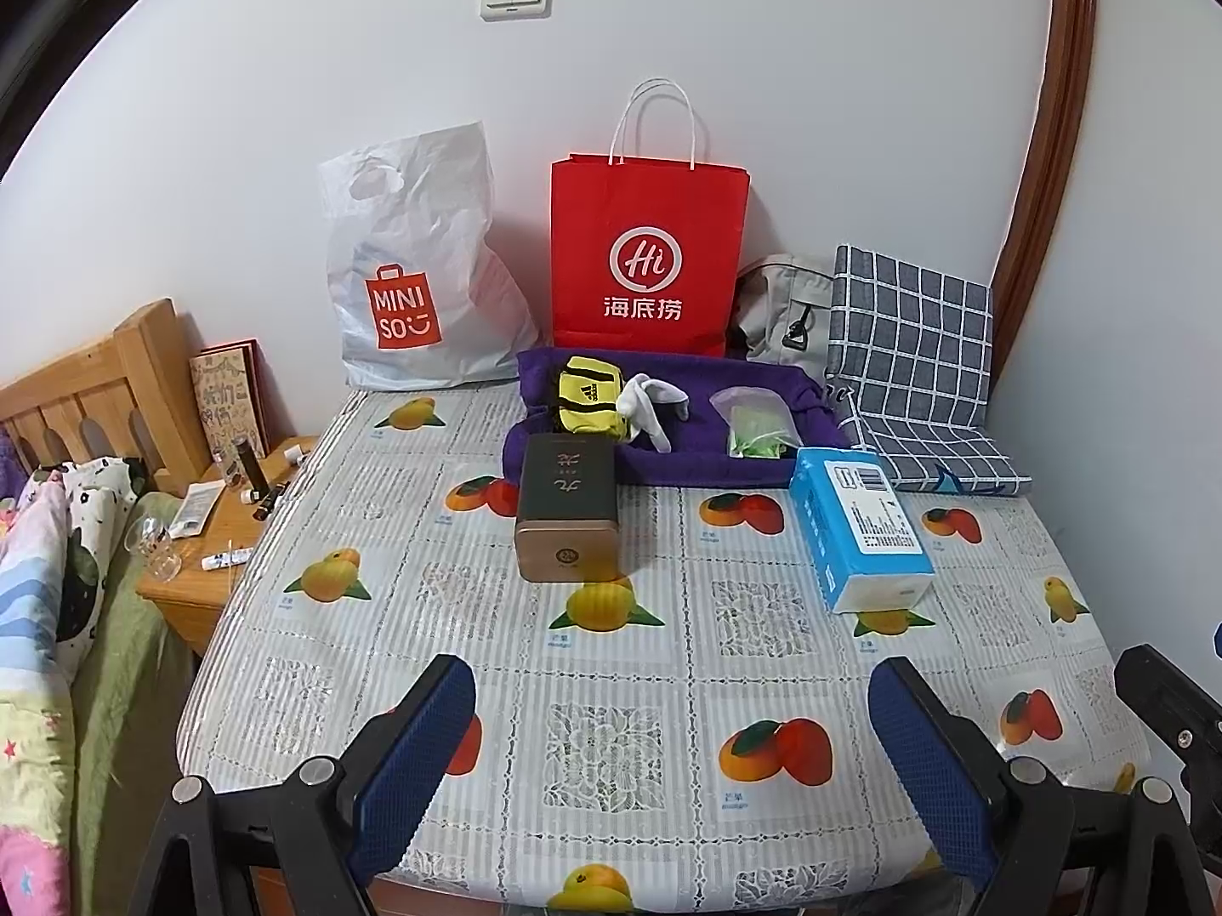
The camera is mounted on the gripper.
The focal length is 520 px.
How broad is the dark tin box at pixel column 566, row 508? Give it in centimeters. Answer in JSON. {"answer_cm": 7.8}
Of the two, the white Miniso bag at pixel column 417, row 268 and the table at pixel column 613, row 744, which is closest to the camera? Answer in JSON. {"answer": "table"}
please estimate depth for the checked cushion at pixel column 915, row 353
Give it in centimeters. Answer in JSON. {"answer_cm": 61.0}
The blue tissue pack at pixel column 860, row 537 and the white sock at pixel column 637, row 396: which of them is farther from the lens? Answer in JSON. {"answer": "white sock"}
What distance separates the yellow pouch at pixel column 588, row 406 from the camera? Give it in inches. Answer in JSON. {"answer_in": 19.8}
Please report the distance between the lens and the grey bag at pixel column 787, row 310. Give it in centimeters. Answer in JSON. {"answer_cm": 63.9}
